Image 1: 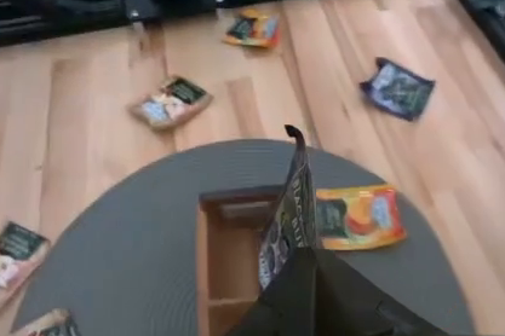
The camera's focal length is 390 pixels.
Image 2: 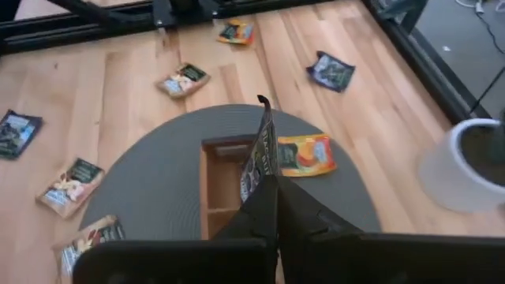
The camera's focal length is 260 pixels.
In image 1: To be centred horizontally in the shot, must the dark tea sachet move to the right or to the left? left
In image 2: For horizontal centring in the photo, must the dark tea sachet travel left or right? left
